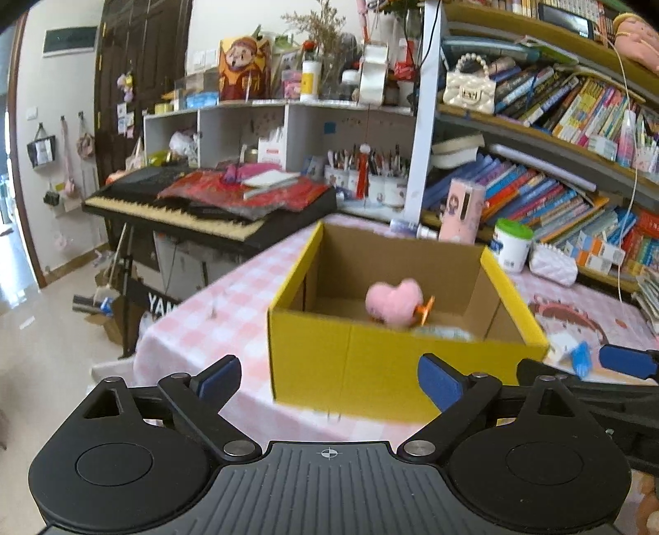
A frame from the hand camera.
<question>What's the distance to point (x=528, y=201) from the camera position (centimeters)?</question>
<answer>67.1</answer>
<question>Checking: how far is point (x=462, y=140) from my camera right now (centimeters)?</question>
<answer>66.2</answer>
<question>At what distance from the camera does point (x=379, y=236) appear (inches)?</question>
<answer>16.1</answer>
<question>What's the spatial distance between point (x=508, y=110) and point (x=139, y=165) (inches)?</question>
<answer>70.1</answer>
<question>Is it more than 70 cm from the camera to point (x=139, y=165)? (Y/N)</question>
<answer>Y</answer>
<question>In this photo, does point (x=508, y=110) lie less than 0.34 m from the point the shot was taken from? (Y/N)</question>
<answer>N</answer>
